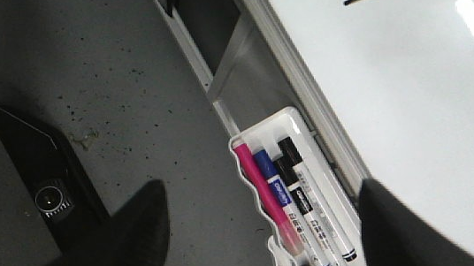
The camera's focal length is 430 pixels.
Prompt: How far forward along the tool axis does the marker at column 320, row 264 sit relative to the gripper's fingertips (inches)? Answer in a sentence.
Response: The forward offset of the marker at column 320, row 264 from the gripper's fingertips along the approach axis is 9.9 in.

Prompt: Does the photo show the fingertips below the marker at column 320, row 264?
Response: No.

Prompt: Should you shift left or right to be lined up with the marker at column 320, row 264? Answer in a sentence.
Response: To bring the tool in line with the marker at column 320, row 264, nudge it right.

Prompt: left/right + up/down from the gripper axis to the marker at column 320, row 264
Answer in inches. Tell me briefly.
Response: It's 2.1 in to the right and 9.7 in down.

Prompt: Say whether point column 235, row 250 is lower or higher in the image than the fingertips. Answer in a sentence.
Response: In the image, point column 235, row 250 appears lower than the fingertips.

